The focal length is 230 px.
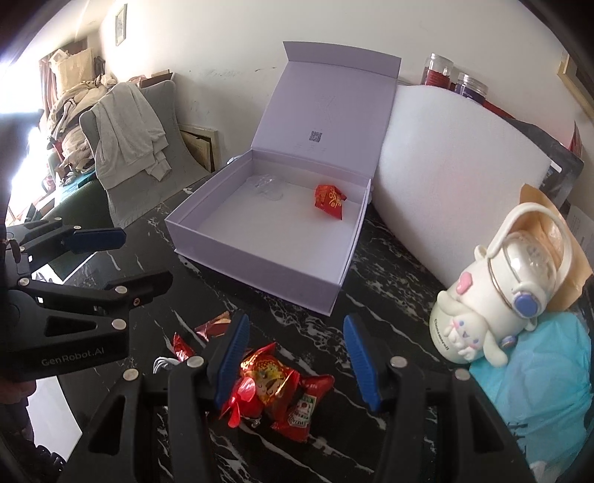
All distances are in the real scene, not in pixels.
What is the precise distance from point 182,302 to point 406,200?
33.0cm

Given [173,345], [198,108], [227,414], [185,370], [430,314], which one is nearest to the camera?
[185,370]

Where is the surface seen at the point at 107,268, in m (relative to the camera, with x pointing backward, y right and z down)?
(-0.257, -0.284, 0.017)

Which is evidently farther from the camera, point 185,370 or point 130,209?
point 130,209

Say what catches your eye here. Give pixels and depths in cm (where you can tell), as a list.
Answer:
- white box (260, 268): 23.2 cm
- white cartoon water bottle (494, 297)
- ketchup sachet (304, 409): 16.8 cm
- blue bag (538, 372)
- coiled white cable (163, 362)
- white foam board (457, 167): 22.3 cm

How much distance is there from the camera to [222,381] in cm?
7.0

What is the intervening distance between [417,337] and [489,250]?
0.133 metres

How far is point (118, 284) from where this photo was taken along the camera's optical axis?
9.8 cm

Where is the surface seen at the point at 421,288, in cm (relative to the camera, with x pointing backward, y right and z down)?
(-27.9, 17.3, 4.4)

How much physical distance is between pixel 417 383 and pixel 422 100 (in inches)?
14.39

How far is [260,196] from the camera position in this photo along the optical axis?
372 mm

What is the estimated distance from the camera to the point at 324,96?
336 mm

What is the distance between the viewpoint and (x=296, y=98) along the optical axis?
1.141ft

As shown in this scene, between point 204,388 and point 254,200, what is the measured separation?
33.2 cm

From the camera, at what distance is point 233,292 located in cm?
25.8

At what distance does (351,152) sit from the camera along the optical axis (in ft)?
1.110

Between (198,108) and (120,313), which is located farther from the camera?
(198,108)

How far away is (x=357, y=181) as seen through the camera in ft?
1.149
